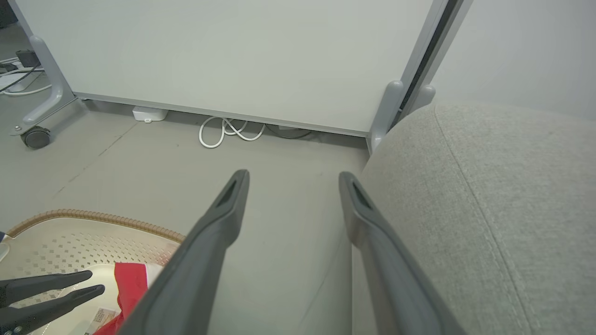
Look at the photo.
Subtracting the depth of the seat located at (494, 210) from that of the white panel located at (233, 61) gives 40.5 centimetres.
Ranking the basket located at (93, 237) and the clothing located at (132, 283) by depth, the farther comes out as the basket.
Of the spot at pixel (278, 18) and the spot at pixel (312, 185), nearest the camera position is the spot at pixel (278, 18).
